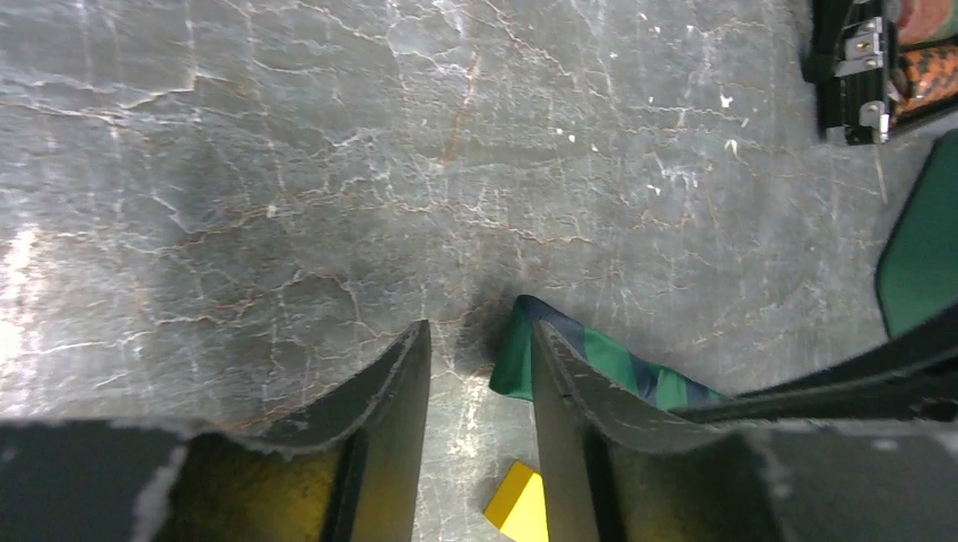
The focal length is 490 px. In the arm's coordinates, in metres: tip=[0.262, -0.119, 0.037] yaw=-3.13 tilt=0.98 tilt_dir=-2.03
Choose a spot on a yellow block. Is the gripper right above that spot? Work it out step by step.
Yellow block: pixel (516, 505)
Where the gripper would land: (434, 321)
Error right in the picture ≈ 0.029 m
Error up in the picture ≈ -0.072 m
Picture right, in the arm's axes = (cos(yaw), sin(yaw)) = (cos(-3.13), sin(-3.13)) = (-1.000, -0.012)
Picture up, in the arm's axes = (-sin(yaw), cos(yaw)) = (0.012, -1.000)
Move = error right × picture right + error up × picture up = 0.029 × (-1.000, -0.012) + (-0.072) × (0.012, -1.000) = (-0.030, 0.072) m
New position = tip + move = (0.262, -0.119) + (-0.030, 0.072) = (0.232, -0.047) m
Length of the move = √((-0.030)² + 0.072²) = 0.078 m
Lined up (within 0.02 m)? 0.078 ≥ 0.02, so no
